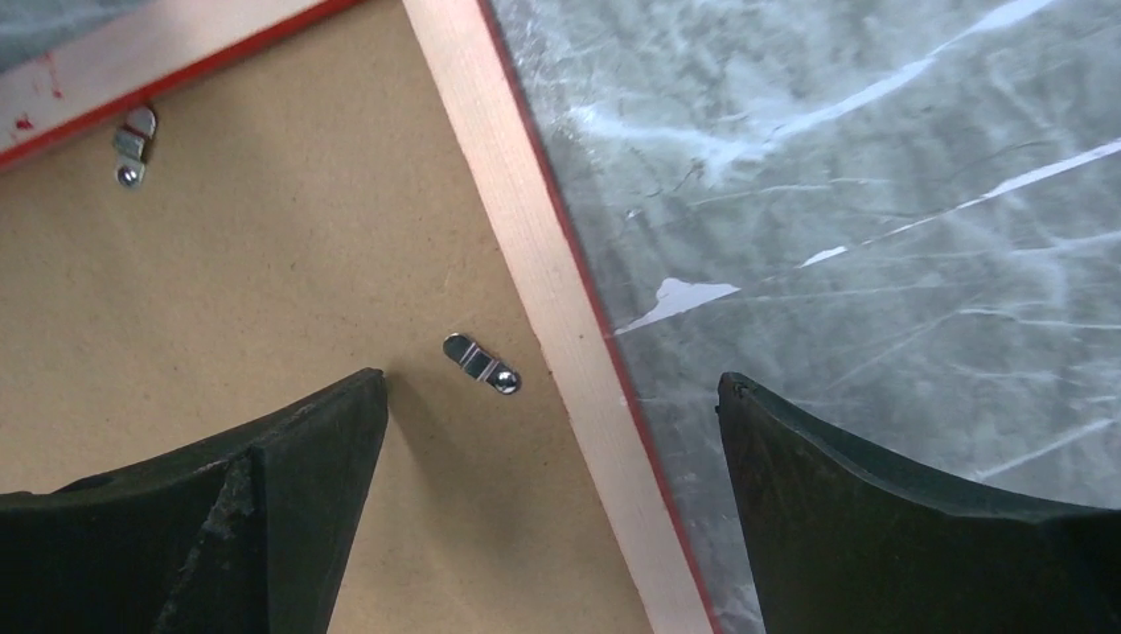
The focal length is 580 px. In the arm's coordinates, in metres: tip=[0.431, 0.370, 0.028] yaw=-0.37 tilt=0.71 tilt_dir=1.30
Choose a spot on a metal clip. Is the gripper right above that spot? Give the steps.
Metal clip: pixel (484, 369)
Where the gripper would land: (550, 382)
Error right in the picture ≈ -0.017 m
Error up in the picture ≈ 0.004 m
Picture right, in the arm's axes = (cos(yaw), sin(yaw)) = (cos(-0.37), sin(-0.37)) = (0.932, -0.362)
Picture up, in the arm's axes = (-sin(yaw), cos(yaw)) = (0.362, 0.932)
Move = error right × picture right + error up × picture up = -0.017 × (0.932, -0.362) + 0.004 × (0.362, 0.932) = (-0.014, 0.010) m
New position = tip + move = (0.431, 0.370) + (-0.014, 0.010) = (0.417, 0.380) m
Length of the move = √((-0.014)² + 0.010²) = 0.017 m
Lined up (within 0.02 m)? 0.017 < 0.02, so yes
